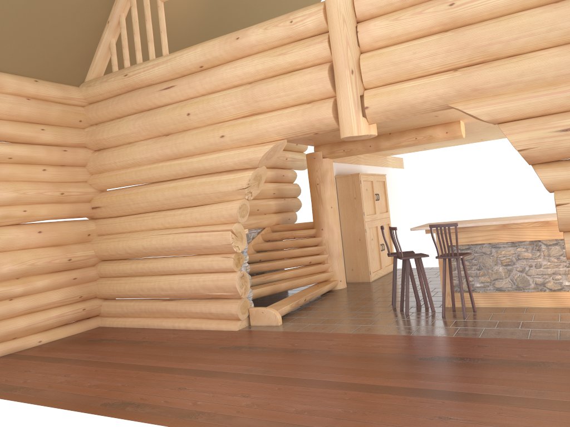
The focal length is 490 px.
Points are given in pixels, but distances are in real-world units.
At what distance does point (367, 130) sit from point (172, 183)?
3462 millimetres

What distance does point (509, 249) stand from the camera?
7.16m

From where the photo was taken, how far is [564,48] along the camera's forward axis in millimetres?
5251

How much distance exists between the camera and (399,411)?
4005 millimetres

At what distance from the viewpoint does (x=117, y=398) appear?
5008 mm

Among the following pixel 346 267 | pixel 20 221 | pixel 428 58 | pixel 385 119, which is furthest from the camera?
pixel 346 267

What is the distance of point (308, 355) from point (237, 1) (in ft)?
26.8

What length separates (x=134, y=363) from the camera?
6243 millimetres

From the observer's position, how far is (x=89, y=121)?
357 inches

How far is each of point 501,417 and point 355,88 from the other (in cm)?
417

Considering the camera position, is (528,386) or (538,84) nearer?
(528,386)

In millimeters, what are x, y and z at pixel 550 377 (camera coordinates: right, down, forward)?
(2351, 1455, 4366)

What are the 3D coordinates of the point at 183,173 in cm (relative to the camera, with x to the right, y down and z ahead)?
(-163, -64, 798)

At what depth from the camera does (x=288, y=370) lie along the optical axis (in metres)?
5.36

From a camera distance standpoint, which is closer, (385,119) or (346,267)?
(385,119)

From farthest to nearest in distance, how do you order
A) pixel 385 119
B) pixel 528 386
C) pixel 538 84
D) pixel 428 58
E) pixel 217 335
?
pixel 217 335, pixel 385 119, pixel 428 58, pixel 538 84, pixel 528 386

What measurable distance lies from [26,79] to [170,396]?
6005mm

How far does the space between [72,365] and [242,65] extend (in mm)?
4790

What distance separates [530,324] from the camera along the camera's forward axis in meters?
6.13

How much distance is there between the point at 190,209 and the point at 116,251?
168cm

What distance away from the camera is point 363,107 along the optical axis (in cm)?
648

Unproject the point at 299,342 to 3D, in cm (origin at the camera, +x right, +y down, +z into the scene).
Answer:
(19, 168, 645)
